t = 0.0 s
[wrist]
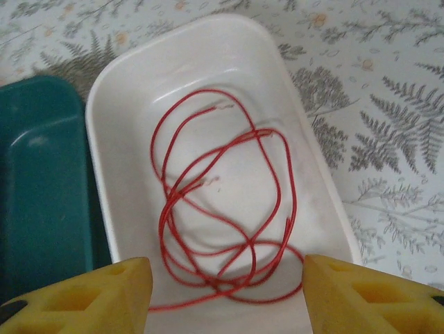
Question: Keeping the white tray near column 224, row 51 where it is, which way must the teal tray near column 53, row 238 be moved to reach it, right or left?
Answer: right

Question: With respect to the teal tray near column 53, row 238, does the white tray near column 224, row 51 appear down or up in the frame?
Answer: up

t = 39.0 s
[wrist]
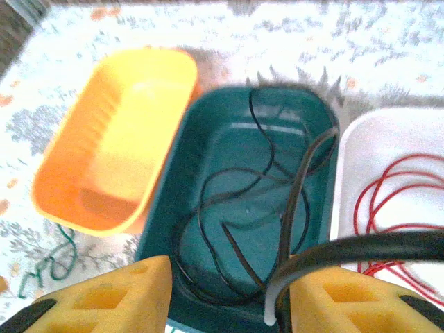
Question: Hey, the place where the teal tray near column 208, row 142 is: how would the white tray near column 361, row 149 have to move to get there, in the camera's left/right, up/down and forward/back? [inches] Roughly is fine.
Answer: 7 left, 0 up, 2 forward

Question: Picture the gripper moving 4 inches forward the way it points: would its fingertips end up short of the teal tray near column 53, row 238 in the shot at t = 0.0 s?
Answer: Yes.

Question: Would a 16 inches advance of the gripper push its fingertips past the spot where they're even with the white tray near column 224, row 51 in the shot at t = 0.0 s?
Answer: Yes.

